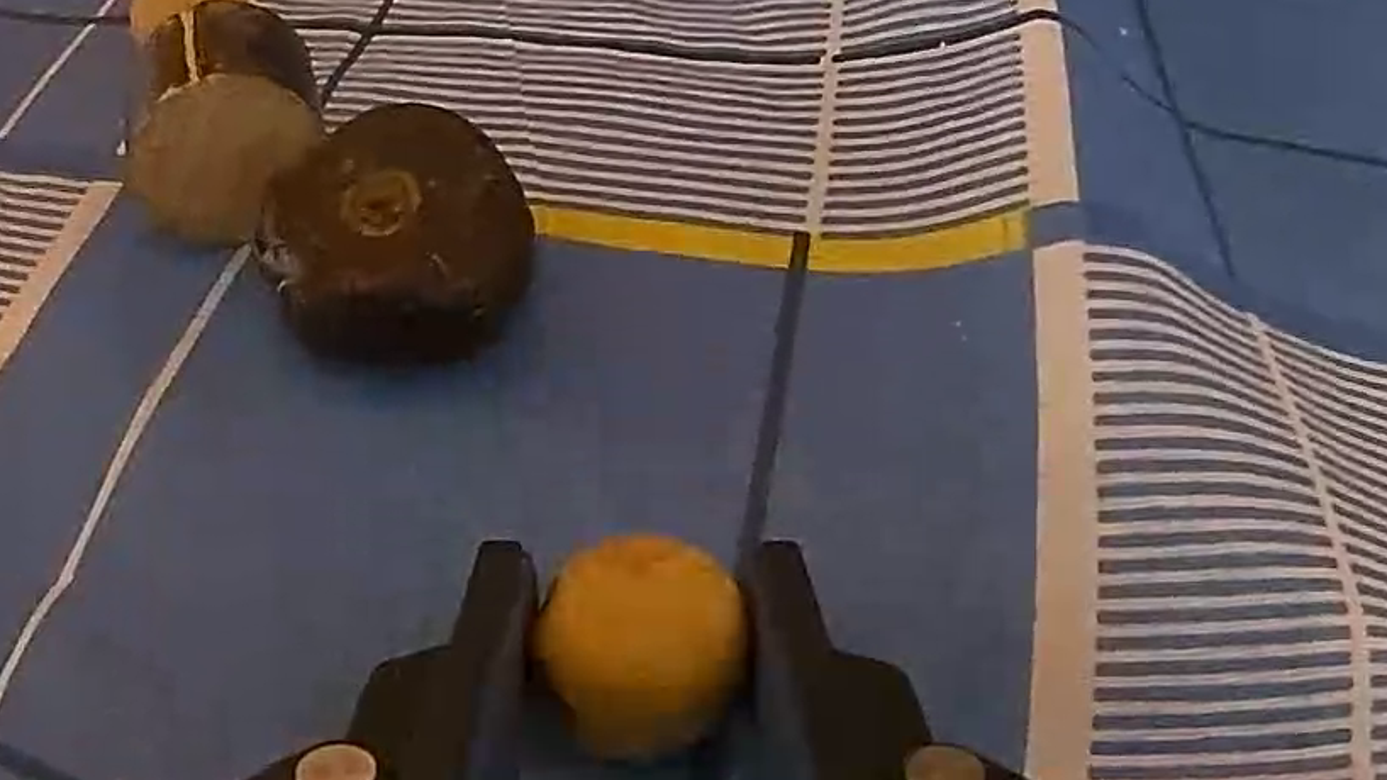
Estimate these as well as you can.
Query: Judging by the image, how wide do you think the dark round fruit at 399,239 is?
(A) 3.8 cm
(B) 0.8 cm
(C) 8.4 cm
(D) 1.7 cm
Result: (A) 3.8 cm
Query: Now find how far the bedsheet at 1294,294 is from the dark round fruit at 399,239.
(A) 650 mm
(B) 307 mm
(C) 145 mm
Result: (C) 145 mm
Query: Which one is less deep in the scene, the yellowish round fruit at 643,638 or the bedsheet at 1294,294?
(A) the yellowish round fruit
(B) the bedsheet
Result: (A) the yellowish round fruit
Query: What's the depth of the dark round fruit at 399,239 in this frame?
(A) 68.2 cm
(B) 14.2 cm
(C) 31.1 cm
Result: (B) 14.2 cm
